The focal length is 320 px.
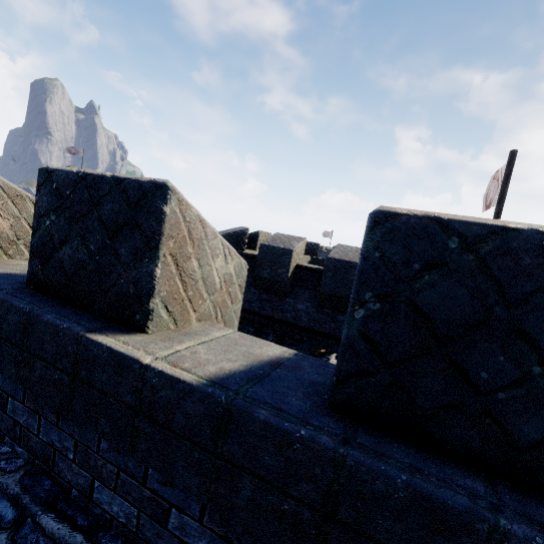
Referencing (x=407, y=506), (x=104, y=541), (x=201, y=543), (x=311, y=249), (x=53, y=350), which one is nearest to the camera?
(x=407, y=506)

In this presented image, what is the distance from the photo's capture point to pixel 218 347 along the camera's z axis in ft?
6.82

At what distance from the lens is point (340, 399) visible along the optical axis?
152cm

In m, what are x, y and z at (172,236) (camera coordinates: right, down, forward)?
(-0.64, -0.23, 2.06)

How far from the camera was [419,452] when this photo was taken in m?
1.34

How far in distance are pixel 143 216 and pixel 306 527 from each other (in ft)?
5.99

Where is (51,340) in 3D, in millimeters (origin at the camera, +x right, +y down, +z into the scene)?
(-1383, 428, 1978)

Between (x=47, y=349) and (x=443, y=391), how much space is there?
2228 millimetres

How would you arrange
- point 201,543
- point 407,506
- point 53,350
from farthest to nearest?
1. point 53,350
2. point 201,543
3. point 407,506

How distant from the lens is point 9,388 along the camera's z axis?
7.22 feet

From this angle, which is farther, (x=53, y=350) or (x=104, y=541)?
(x=53, y=350)

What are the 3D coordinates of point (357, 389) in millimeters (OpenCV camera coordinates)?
(391, 542, 1491)

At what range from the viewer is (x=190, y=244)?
2238 millimetres

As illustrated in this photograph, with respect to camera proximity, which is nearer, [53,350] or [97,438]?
[97,438]

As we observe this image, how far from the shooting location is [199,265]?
238 centimetres

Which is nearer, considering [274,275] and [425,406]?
[425,406]

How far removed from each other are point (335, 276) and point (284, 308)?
246 cm

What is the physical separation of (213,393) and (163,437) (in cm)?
40

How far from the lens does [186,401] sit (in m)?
1.55

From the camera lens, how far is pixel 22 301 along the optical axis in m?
2.23

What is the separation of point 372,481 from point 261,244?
35.5 feet

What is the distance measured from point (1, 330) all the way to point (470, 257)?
2882 millimetres

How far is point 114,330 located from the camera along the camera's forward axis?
2.02 metres
